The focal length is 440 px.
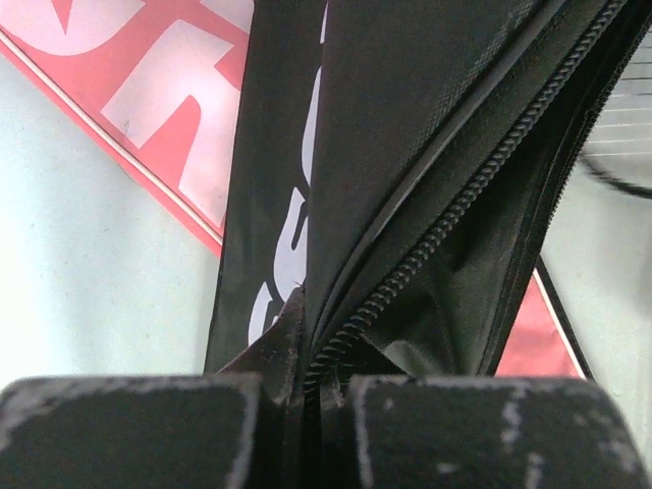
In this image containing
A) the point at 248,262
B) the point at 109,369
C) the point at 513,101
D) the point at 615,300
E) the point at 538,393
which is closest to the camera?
the point at 538,393

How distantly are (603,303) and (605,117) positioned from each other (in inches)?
4.99

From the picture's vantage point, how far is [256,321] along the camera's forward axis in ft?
0.732

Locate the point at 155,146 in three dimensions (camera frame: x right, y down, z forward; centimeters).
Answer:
(-9.8, -5.7, 25.1)

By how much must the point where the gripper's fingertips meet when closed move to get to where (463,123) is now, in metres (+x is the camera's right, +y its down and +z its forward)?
(0.030, -0.041, -0.066)

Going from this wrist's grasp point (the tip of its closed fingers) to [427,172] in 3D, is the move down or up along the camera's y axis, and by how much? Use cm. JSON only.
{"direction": "up", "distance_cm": 3.2}

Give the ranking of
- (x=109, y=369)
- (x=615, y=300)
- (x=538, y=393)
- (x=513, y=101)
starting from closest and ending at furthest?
1. (x=538, y=393)
2. (x=513, y=101)
3. (x=109, y=369)
4. (x=615, y=300)

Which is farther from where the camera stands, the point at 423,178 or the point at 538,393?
the point at 423,178

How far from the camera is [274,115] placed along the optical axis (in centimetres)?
22.8

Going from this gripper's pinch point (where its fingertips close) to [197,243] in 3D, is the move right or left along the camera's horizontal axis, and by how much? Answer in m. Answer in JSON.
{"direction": "left", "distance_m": 0.073}

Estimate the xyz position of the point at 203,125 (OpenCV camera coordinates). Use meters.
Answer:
(-0.071, -0.069, 0.254)

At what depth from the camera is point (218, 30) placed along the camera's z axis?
24.9 cm

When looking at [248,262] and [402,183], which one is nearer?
[402,183]

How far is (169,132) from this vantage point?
251 mm

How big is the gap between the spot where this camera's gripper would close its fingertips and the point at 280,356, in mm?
62

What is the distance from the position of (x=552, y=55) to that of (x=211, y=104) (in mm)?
209

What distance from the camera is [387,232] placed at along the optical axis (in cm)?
8.7

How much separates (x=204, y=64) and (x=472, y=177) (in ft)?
0.696

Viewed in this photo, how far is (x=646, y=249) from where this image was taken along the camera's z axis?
306 mm

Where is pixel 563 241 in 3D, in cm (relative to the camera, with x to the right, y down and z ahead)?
(16.1, -0.2, 29.6)

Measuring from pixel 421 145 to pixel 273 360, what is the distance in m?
0.051

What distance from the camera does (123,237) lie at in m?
0.254

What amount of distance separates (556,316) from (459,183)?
0.848ft

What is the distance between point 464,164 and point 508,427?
62 millimetres

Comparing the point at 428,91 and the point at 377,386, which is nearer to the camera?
the point at 377,386

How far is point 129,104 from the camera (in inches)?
9.69

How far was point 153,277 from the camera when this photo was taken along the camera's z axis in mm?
259
